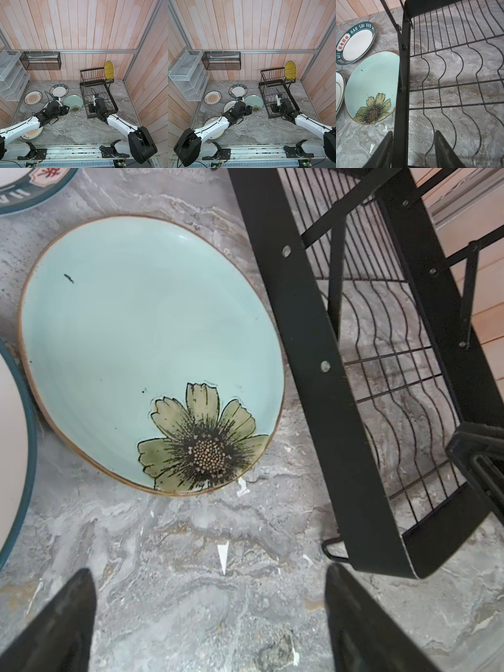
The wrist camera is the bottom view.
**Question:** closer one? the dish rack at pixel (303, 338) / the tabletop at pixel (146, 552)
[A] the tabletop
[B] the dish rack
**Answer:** [A] the tabletop

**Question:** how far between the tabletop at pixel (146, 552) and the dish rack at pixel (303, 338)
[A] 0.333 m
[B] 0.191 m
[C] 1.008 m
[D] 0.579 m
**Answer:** [B] 0.191 m

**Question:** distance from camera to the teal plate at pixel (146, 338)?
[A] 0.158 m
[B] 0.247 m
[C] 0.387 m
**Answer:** [B] 0.247 m

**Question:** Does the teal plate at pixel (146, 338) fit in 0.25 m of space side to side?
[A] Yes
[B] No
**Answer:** [A] Yes

